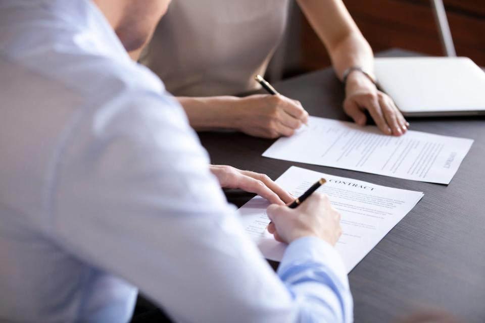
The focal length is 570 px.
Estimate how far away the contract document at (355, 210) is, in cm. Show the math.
Opposite edges: (239, 212), (423, 195)
Actual size ≈ 32.2 cm
Size in the image = sqrt((423 - 239)^2 + (212 - 195)^2) = 185 px
Depth = focal length * actual size / size in the image = 570 * 32.2 / 185 = 99.2 cm
